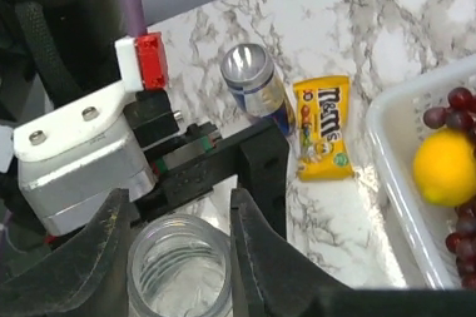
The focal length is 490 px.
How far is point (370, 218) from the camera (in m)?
0.507
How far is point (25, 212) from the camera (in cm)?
55.2
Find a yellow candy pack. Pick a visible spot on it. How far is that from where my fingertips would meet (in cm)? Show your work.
Where the fingertips would meet: at (186, 200), depth: about 14.9 cm
Yellow candy pack: at (321, 95), depth: about 57.1 cm
Forward = object depth - fingertip depth = 57.1 - 14.9 = 42.2 cm
Right of the fingertips: about 13.9 cm
Down from the fingertips: about -6.5 cm
Total distance = sqrt(forward^2 + right^2 + down^2) = sqrt(42.2^2 + 13.9^2 + (-6.5)^2) = 44.9 cm
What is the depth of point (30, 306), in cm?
6.8
